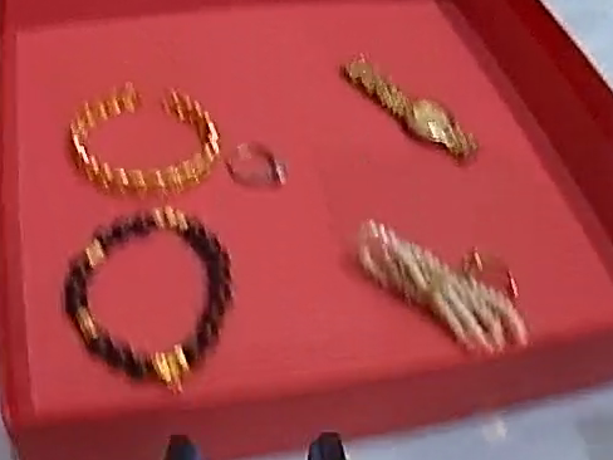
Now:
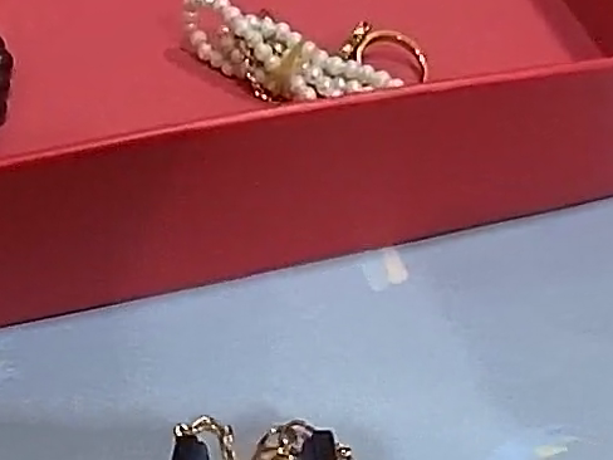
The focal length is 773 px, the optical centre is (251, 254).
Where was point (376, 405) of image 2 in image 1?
out of view
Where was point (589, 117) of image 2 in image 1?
out of view
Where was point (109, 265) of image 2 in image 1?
[344, 427]
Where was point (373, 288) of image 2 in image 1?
[487, 441]
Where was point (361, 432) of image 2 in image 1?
out of view
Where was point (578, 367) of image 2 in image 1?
out of view
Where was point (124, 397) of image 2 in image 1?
out of view
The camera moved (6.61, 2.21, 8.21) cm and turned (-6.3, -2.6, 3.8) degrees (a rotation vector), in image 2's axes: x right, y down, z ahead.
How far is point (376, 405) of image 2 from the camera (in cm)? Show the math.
Same point in image 1: out of view, so can't triangulate
Estimated depth: about 14.2 cm
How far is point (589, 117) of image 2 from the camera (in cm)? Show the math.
Same point in image 1: out of view, so can't triangulate
Estimated depth: about 14.2 cm
